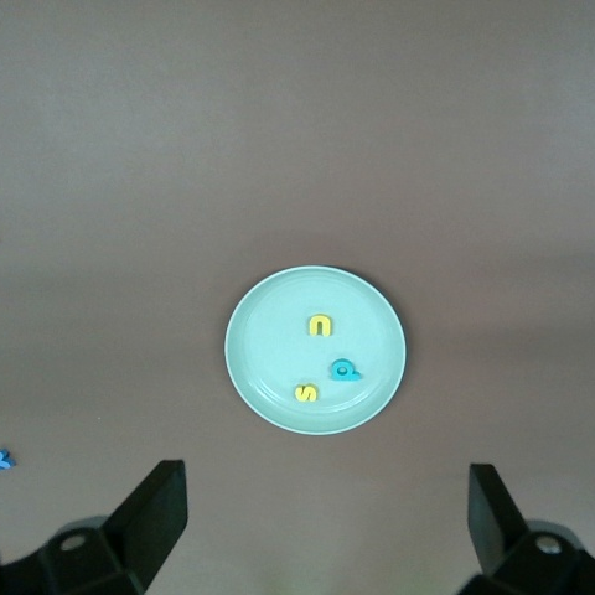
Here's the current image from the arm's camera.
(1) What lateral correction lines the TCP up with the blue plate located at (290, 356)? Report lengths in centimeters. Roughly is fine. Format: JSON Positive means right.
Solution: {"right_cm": -7}
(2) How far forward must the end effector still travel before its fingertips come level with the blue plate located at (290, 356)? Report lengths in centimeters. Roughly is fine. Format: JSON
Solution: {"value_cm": 38}
